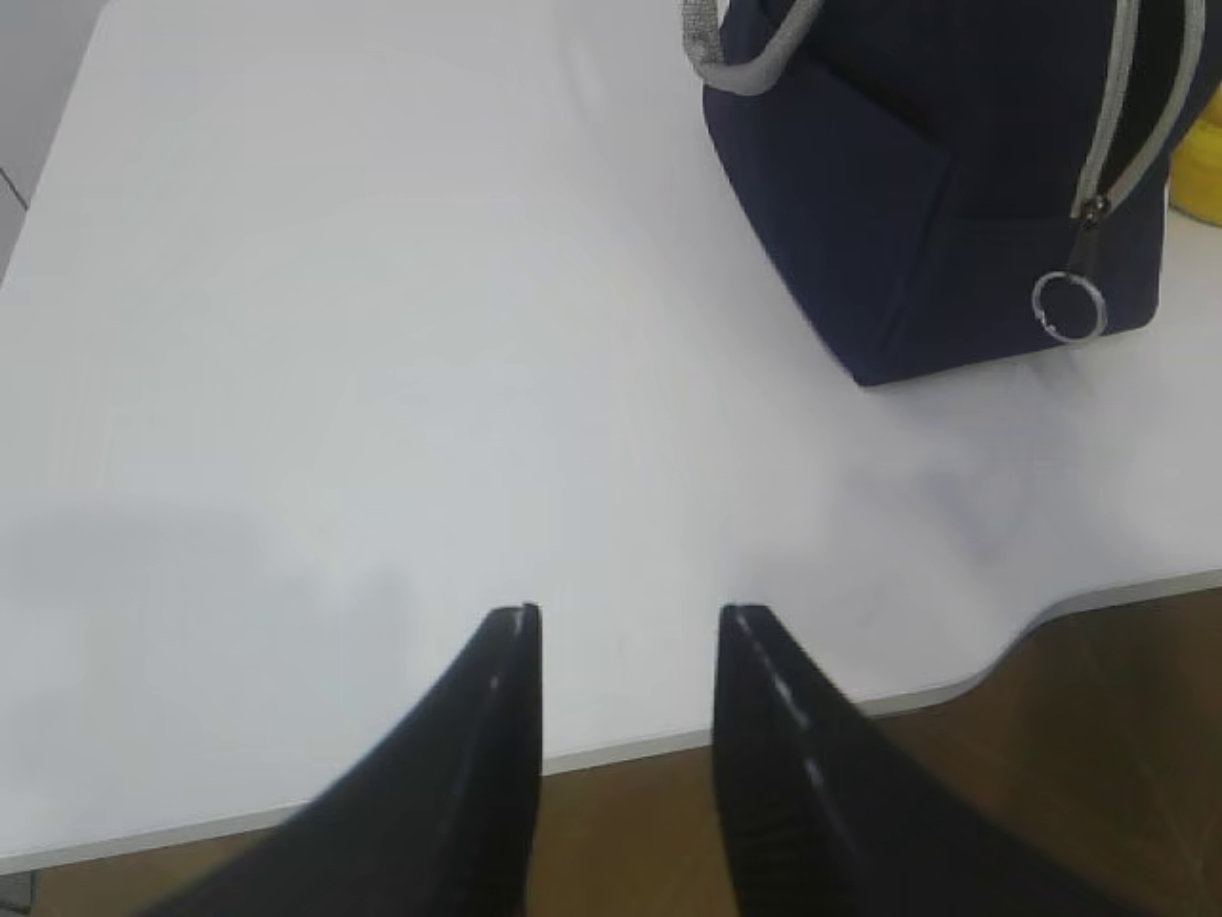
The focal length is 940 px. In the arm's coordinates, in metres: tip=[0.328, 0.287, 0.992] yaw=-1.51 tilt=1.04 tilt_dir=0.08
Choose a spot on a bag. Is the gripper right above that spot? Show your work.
Bag: at (957, 170)
Spot straight below the gripper: below the image
Gap right in the image ≈ 0.114 m
Gap up in the image ≈ 0.226 m
Image right, in the arm's axes = (cos(yaw), sin(yaw)) = (cos(-1.51), sin(-1.51)) = (0.061, -0.998)
Image up, in the arm's axes = (-sin(yaw), cos(yaw)) = (0.998, 0.061)
Move = gap right × image right + gap up × image up = 0.114 × (0.061, -0.998) + 0.226 × (0.998, 0.061) = (0.233, -0.100) m
New position = tip + move = (0.328, 0.287) + (0.233, -0.100) = (0.561, 0.187) m
Distance to move = √(0.233² + (-0.100)²) = 0.254 m
Lined up (within 0.02 m)? 0.254 ≥ 0.02, so no
